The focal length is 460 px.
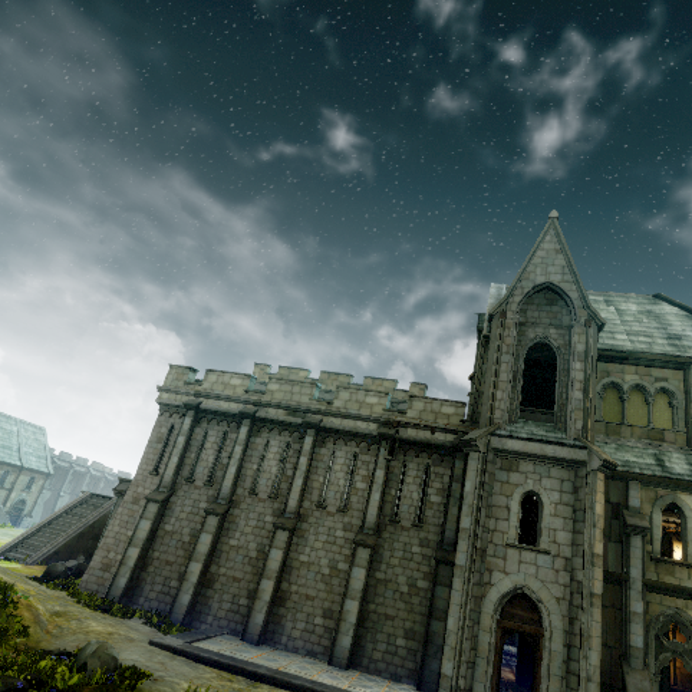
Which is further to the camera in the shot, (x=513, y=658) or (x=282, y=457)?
(x=513, y=658)

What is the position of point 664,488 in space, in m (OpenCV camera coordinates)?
(11.35, 5.13, 15.34)

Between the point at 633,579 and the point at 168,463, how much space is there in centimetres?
1929

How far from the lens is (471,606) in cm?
1405

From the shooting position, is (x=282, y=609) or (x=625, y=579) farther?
(x=282, y=609)

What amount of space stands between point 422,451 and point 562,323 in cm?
786

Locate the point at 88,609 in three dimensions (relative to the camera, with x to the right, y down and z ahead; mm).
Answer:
(-9138, 9469, 16272)

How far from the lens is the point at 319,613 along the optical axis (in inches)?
670

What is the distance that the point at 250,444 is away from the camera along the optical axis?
21.2 metres

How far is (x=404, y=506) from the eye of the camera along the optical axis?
723 inches

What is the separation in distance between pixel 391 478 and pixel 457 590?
5520 mm

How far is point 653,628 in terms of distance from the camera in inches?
533

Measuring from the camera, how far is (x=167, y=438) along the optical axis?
22.5 metres

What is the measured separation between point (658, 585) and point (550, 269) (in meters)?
12.4

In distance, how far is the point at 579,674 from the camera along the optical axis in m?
13.1

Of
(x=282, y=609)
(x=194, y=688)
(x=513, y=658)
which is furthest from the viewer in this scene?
(x=513, y=658)

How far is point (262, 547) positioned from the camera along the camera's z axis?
1882 cm

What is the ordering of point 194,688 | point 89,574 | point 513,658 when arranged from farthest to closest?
point 513,658 → point 89,574 → point 194,688

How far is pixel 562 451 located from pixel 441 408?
545cm

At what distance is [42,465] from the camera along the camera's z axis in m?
65.0

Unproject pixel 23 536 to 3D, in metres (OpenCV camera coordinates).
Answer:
(-21.08, 12.68, 30.66)

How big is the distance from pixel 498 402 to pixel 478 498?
381cm

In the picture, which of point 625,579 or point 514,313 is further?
point 514,313
